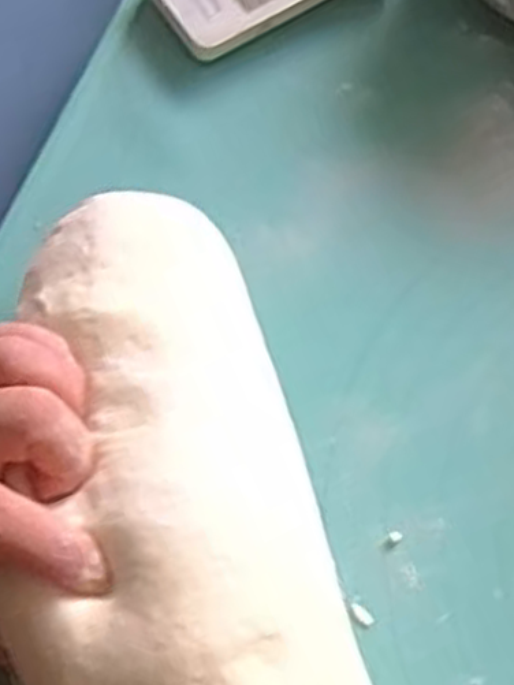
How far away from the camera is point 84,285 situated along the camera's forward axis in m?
0.36

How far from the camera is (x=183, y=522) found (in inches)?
12.20

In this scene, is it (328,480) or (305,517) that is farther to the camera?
(328,480)

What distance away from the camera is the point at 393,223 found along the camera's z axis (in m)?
0.47

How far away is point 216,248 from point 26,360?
103mm

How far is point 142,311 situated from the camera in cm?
35.6

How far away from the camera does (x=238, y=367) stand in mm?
371

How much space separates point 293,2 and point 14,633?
0.32 meters

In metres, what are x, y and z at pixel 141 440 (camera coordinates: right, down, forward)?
(-0.038, 0.032, 0.328)

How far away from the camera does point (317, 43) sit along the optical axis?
490 mm

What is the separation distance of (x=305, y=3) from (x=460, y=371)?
0.19m

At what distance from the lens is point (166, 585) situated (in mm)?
303

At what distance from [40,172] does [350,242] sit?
0.15 meters

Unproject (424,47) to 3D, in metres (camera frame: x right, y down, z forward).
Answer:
(0.085, -0.151, 0.504)

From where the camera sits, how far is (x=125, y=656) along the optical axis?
299 mm

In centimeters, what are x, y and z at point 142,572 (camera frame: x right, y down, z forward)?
(-3.5, 6.9, 30.7)

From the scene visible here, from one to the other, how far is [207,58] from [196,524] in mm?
254

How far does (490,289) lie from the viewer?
18.36 inches

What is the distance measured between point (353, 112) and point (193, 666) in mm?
288
